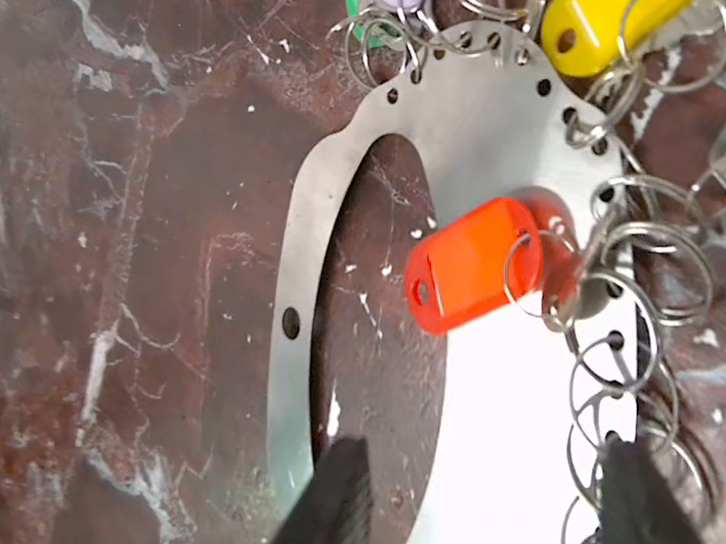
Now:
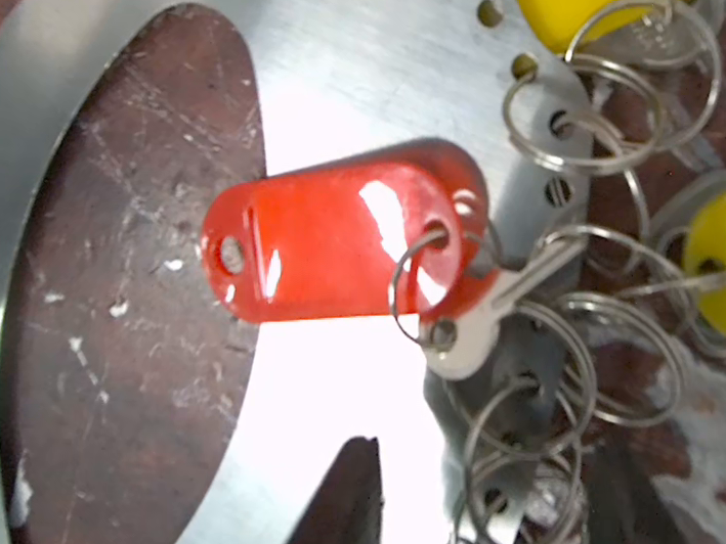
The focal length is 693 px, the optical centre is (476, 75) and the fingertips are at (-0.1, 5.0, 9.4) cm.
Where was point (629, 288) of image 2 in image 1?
[713, 205]
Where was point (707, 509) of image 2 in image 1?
out of view
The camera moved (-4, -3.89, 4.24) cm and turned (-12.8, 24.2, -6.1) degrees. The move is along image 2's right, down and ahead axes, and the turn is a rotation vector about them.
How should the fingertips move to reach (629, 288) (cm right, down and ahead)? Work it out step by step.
Same point in image 1: (713, 205)
Lens distortion: small
With the camera's turn undone = (713, 205) rotated by (12.8, -24.2, 6.1) degrees = (403, 52)
Parallax in y = 52 − 288 = -236 px
Pixels from centre = 52 − 75 = -23 px
Depth = (focal length × move down − pixels from centre × move ahead) / parallax = (693 × (-3.89) − (-23) × 4.24) / (-236) = (-2695.77 − (-97.52)) / (-236) = -2598.25 / (-236) = 11.0 cm
Right of the camera ≈ 2.4 cm
Down from the camera ≈ 3.2 cm
From the fingertips = (right, down, depth) − fingertips = (2.4, 3.2, 11.0) − (-0.1, 5.0, 9.4) = (2.5, -1.8, 1.6) cm
Between the fingers? no
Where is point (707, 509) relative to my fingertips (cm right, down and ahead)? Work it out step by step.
Same point in image 1: out of view, so can't triangulate
Estimated depth ≈ 10.9 cm
Right of the camera ≈ 3.7 cm
Down from the camera ≈ 6.4 cm
From the fingertips = (right, down, depth) − fingertips = (3.7, 6.4, 10.9) − (-0.1, 5.0, 9.4) = (3.8, 1.4, 1.5) cm
Between the fingers? no
